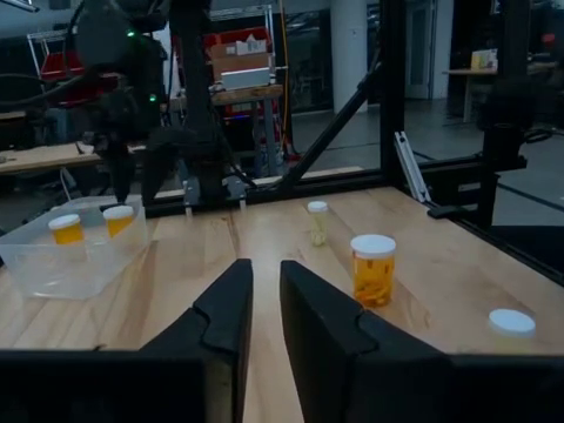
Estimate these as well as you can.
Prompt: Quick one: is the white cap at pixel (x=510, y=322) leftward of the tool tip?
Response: No

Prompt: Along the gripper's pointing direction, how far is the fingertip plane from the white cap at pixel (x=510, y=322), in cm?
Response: 12.8 centimetres

